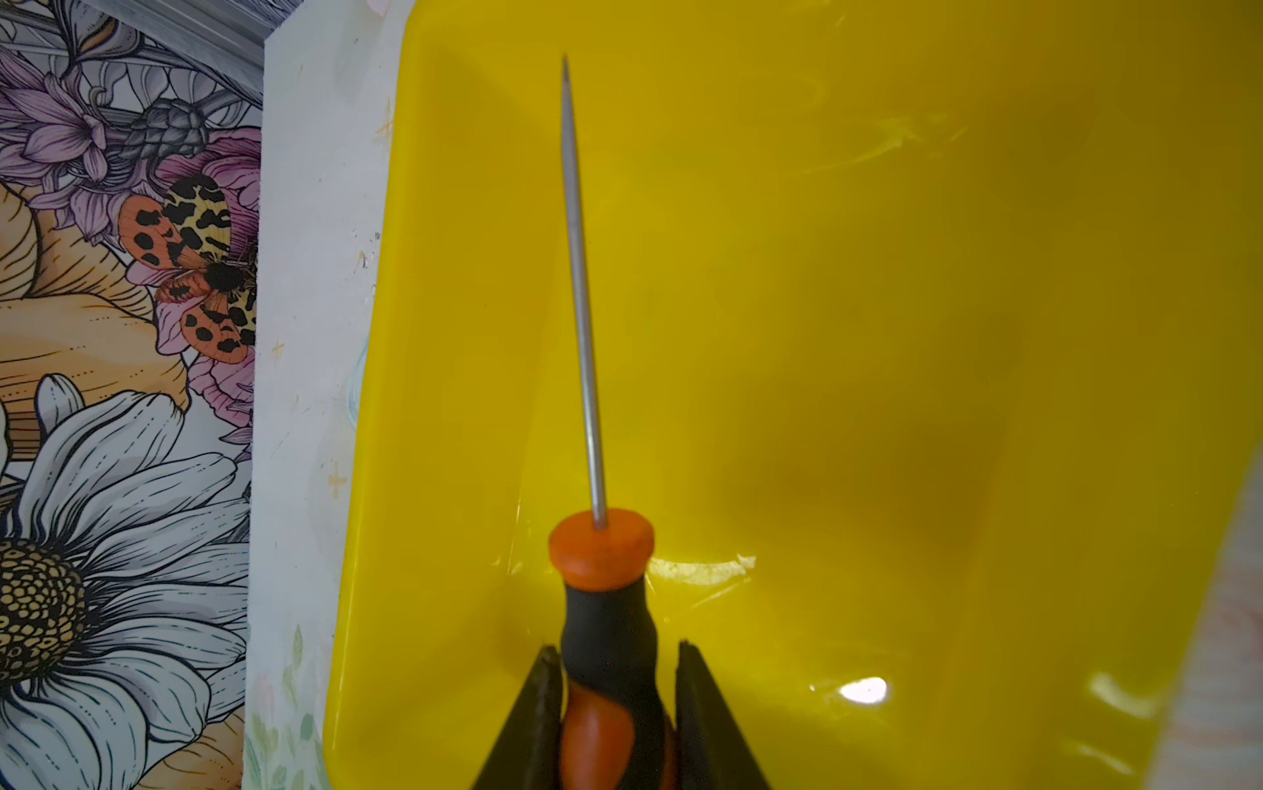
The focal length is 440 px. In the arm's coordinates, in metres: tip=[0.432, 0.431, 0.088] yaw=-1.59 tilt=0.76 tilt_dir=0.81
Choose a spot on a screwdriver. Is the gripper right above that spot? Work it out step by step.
Screwdriver: pixel (616, 725)
Spot straight below the gripper: (728, 575)
Error right in the picture: about 0.012 m (measured in the arm's xy plane; from this camera angle, the point appears left of the landing spot)
Error up in the picture: about 0.002 m
Picture right, in the arm's axes = (cos(yaw), sin(yaw)) = (cos(-1.59), sin(-1.59)) = (-0.019, -1.000)
Picture up, in the arm's axes = (-sin(yaw), cos(yaw)) = (1.000, -0.019)
Move = error right * picture right + error up * picture up = 0.012 * (-0.019, -1.000) + 0.002 * (1.000, -0.019) = (0.002, -0.012) m
New position = tip + move = (0.432, 0.431) + (0.002, -0.012) = (0.434, 0.419) m
Length of the move = sqrt(0.002^2 + (-0.012)^2) = 0.012 m
Lined up (within 0.02 m)? 0.012 < 0.02, so yes
